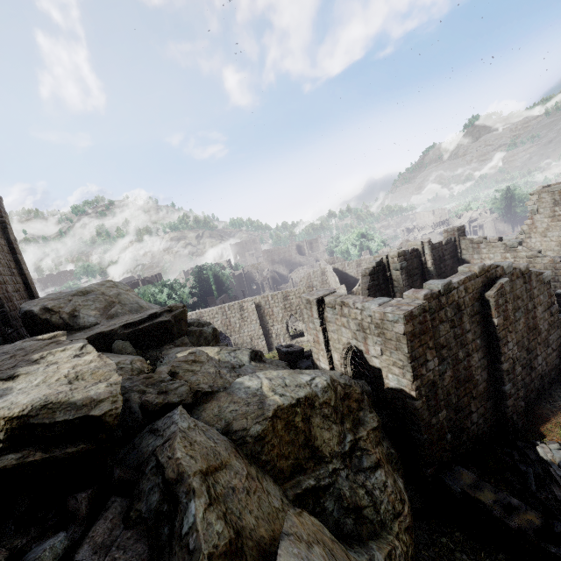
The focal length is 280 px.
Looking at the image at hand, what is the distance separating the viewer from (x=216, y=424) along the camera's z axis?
611cm

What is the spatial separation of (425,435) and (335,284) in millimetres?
23962

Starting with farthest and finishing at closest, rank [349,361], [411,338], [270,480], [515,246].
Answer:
[515,246], [349,361], [411,338], [270,480]

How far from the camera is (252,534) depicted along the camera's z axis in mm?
3684

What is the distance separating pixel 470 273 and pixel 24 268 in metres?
24.8

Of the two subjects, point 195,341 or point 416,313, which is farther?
point 195,341

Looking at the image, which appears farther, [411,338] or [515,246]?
[515,246]

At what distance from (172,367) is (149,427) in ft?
8.28

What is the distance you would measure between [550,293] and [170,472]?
61.0 ft

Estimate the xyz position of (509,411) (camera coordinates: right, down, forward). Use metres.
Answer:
(9.68, 5.54, 11.85)

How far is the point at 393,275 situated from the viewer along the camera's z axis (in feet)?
71.3

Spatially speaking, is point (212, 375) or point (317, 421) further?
point (212, 375)

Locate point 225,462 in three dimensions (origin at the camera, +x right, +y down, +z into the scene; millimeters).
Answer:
(-900, 2989, 4609)

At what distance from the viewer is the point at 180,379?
7.48 metres

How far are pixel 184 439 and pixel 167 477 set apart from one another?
605mm

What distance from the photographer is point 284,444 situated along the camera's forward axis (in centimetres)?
587

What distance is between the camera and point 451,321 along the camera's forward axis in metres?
10.4

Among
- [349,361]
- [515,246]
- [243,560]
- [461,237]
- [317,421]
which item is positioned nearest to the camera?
[243,560]

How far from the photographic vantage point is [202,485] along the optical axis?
364 cm

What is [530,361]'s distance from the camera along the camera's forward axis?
13.4 metres

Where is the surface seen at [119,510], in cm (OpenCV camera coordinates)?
(-216, 309, 376)

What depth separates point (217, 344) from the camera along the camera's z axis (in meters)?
18.5

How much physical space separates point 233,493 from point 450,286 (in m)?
9.65
